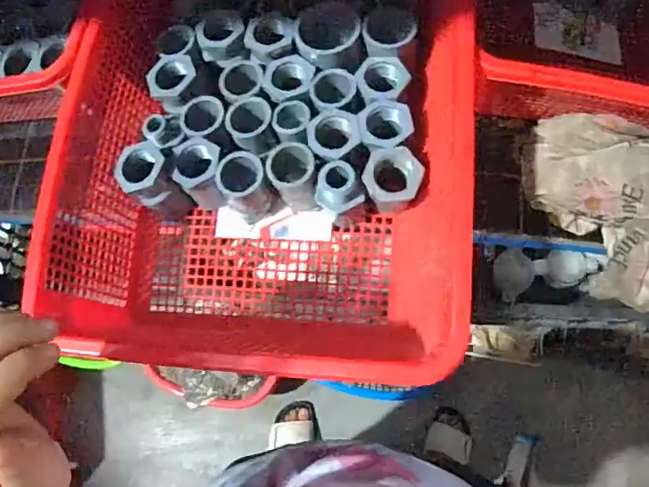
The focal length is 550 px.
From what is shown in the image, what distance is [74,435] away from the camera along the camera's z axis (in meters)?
1.201

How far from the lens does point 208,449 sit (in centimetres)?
122.1

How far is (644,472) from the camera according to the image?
1145mm

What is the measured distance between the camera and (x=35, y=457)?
7.56 inches

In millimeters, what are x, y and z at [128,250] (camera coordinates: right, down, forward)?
(-155, 2, 411)

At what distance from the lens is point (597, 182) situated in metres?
0.373

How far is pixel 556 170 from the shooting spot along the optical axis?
39.0 cm

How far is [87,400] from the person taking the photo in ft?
3.961

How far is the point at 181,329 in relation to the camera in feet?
1.220

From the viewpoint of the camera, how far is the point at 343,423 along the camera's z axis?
122.4 cm
